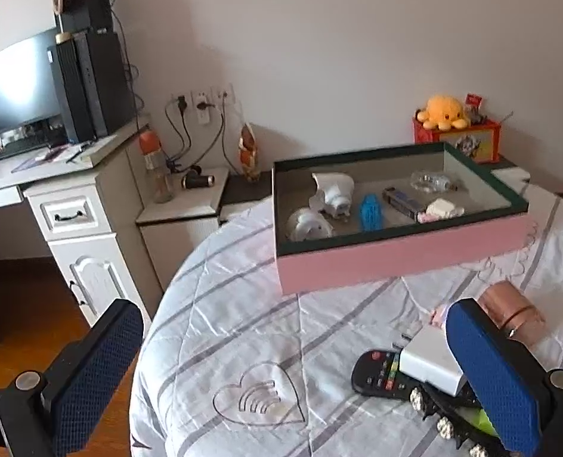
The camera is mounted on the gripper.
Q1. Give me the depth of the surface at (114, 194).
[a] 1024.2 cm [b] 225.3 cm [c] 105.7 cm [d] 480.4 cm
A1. c

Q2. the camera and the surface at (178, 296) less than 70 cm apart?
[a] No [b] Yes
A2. b

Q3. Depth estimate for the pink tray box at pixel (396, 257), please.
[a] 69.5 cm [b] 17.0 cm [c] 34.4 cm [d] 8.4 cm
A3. c

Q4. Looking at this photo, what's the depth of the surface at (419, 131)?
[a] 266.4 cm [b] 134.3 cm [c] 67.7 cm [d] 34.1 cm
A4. b

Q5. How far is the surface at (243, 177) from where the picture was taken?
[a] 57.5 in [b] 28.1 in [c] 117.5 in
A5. a

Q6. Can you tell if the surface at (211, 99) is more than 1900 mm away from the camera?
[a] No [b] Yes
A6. a

